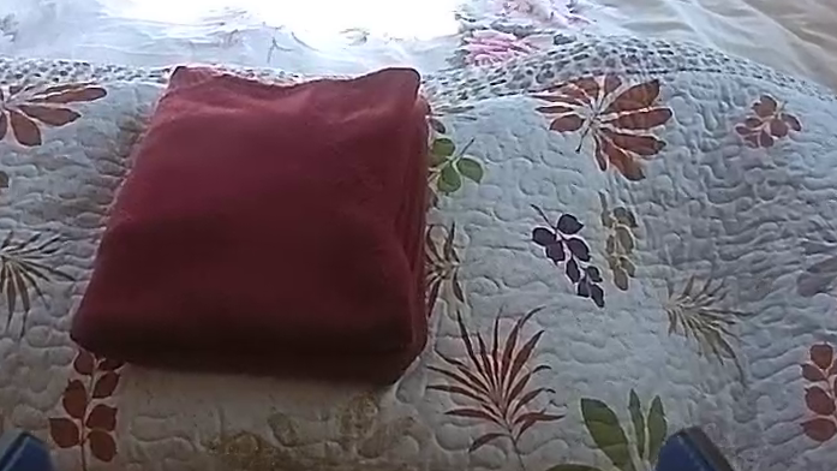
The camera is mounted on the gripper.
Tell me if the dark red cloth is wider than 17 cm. yes
